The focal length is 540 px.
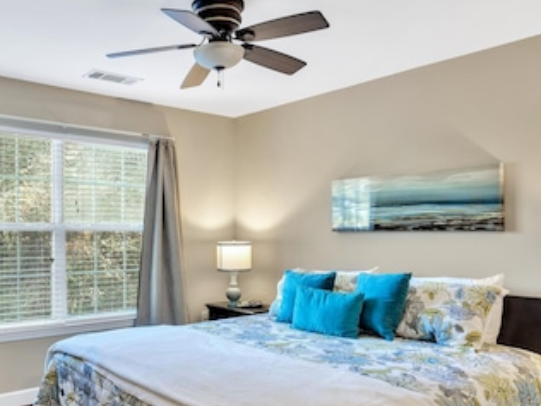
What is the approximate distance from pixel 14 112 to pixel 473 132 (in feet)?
10.6

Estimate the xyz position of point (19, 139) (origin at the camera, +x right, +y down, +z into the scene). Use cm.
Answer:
(-193, -49, 395)

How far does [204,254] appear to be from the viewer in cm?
513

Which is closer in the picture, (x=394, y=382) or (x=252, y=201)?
(x=394, y=382)

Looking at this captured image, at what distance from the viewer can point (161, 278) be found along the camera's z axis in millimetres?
4591

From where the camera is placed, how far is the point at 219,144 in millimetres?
5334

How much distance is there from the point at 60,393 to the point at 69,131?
2170 millimetres

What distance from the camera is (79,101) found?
14.0ft

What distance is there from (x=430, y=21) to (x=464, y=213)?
49.3 inches

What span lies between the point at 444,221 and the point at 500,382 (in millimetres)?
1417

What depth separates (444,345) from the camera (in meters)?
3.13

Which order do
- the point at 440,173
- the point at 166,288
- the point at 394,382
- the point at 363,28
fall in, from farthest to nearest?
the point at 166,288 → the point at 440,173 → the point at 363,28 → the point at 394,382

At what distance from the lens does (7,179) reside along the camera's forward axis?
3880 millimetres

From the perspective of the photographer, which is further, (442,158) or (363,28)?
(442,158)

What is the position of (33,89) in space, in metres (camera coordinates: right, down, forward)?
(-1.83, -0.87, 4.00)

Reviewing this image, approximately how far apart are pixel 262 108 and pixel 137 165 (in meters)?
1.28

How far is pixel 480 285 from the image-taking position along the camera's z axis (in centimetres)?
334

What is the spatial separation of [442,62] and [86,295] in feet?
10.5

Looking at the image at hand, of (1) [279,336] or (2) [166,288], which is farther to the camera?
(2) [166,288]

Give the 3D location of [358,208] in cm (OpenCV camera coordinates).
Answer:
(65, 5, 430)

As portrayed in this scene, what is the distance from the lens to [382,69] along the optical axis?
13.3 feet

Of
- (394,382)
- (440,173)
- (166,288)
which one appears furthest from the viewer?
(166,288)

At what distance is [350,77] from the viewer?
425 cm
